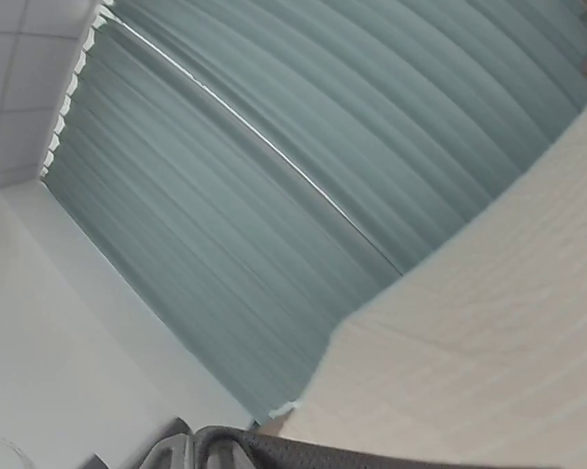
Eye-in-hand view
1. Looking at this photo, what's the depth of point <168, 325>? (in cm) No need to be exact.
265
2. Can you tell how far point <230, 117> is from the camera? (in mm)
1984
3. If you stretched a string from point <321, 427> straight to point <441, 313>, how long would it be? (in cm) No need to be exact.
47
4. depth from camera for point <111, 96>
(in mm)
2173
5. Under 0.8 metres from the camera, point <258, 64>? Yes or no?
no
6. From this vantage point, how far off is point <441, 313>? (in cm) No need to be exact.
102
